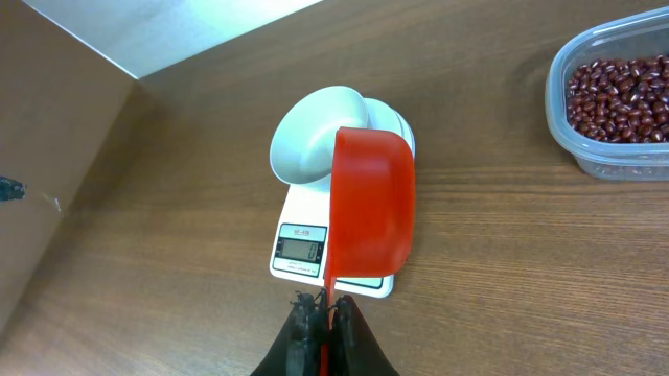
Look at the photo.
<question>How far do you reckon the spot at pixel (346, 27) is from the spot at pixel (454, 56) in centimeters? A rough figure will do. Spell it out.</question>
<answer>Twenty-two centimetres.</answer>
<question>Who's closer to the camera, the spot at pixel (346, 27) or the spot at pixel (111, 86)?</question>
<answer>The spot at pixel (346, 27).</answer>
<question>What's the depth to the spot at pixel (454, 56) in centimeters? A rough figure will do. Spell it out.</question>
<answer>Forty-one centimetres.</answer>
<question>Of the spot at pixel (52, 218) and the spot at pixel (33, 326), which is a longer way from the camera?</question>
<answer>The spot at pixel (52, 218).</answer>
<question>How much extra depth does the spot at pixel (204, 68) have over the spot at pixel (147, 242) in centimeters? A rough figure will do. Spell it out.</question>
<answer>Nineteen centimetres.</answer>
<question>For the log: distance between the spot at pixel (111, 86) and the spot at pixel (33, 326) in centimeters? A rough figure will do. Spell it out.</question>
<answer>Sixty-three centimetres.</answer>
